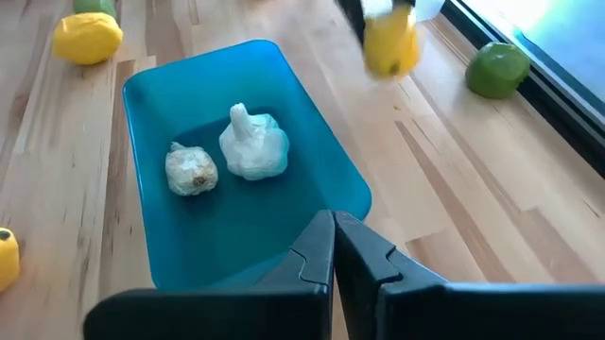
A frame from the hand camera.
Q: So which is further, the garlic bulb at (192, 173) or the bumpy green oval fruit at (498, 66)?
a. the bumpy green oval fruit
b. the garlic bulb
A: a. the bumpy green oval fruit
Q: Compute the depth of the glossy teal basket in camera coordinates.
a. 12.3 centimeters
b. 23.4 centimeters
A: b. 23.4 centimeters
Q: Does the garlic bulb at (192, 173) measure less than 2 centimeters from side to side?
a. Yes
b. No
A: b. No
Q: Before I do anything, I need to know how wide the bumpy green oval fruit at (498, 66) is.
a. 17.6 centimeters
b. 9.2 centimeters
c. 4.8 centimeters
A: c. 4.8 centimeters
